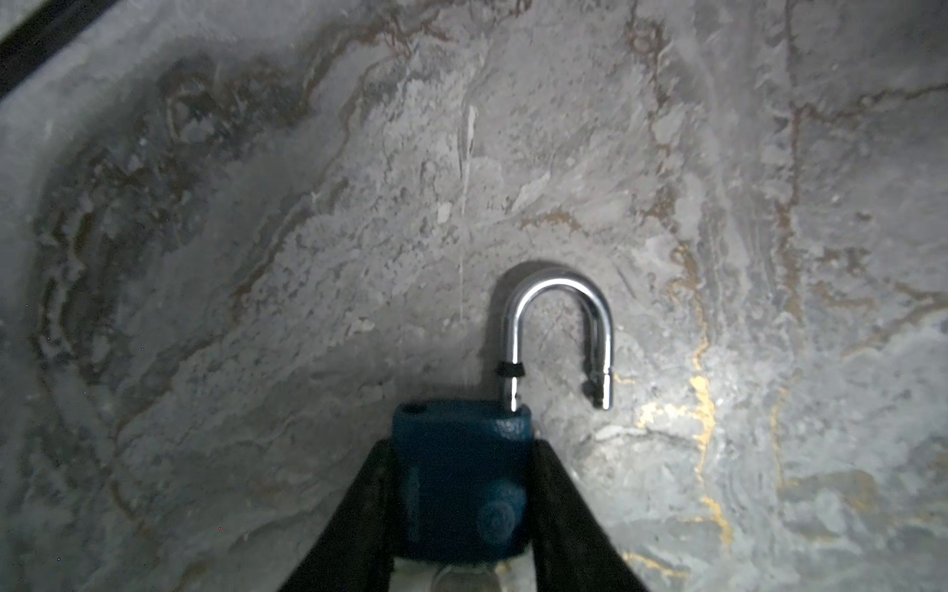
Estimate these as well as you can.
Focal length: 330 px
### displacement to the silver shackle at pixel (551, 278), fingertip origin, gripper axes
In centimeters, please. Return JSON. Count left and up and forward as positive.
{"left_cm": -2.5, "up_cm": 4.5, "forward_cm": 2.3}

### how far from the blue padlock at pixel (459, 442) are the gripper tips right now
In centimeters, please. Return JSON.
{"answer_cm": 1.5}

